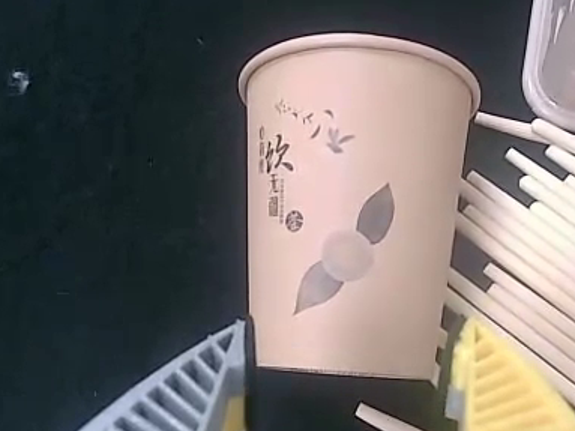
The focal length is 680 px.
I'm trying to tell which is farther from the camera, the point at <500, 26> or the point at <434, 404>. Reply in plain English. -> It would be the point at <500, 26>.
From the camera, how far is the point at <107, 212>? Reply in plain English. -> Maybe 24.4 cm.
Next: the point at <93, 141> or the point at <562, 353>, which is closer to the camera? Reply in plain English. -> The point at <562, 353>, I think.
Estimate depth: the point at <227, 316>. Reply in plain English. -> The point at <227, 316> sits about 22.7 cm away.
From this vantage point, how far off is the point at <158, 286>? Reply in plain English. -> The camera is 23.3 cm from the point at <158, 286>.
Kindly provide the distance between the point at <434, 404> and the point at <158, 286>. Reply in plain English. -> Estimated: 10.0 cm.
I'm wondering how far the point at <562, 353> is from the point at <93, 141>. Reply in plain English. -> I'd say 17.9 cm.
